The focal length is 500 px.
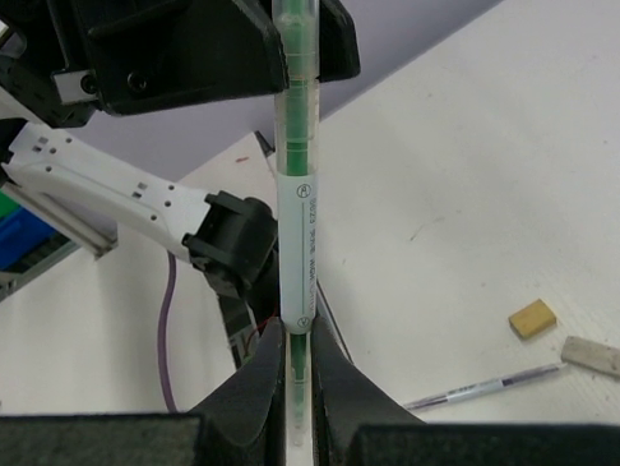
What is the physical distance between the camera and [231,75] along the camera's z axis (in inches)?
4.68

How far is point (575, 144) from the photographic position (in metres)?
0.513

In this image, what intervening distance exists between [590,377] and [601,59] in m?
0.360

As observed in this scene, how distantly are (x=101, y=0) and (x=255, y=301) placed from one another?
415 millimetres

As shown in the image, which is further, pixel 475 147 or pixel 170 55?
pixel 475 147

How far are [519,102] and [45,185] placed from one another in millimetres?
510

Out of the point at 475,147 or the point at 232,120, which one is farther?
the point at 232,120

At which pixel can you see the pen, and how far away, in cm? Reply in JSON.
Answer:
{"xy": [297, 138], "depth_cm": 11.2}

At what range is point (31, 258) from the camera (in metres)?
1.004

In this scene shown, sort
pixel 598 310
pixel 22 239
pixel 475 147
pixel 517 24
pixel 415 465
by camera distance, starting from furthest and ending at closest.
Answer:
pixel 22 239 → pixel 517 24 → pixel 475 147 → pixel 598 310 → pixel 415 465

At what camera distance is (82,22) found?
14.9 centimetres

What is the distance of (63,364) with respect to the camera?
679mm

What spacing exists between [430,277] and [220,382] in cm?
25.6

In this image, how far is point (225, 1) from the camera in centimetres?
11.2

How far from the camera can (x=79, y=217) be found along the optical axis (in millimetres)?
738

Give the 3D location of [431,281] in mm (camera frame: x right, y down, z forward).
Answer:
(122, 49, 501)

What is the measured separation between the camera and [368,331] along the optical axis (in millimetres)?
502

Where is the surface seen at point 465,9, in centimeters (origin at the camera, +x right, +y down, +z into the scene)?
(22.0, -31.7, 73.0)
